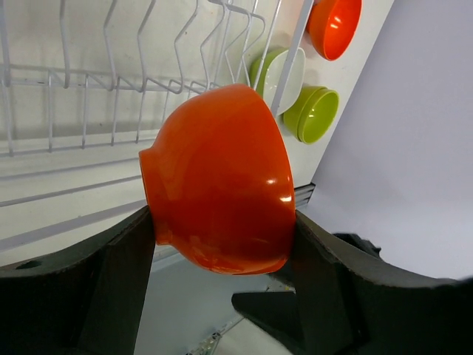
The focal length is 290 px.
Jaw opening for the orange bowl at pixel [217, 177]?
My estimate is 0.067 meters.
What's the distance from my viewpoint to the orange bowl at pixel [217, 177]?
That's 0.123 meters.
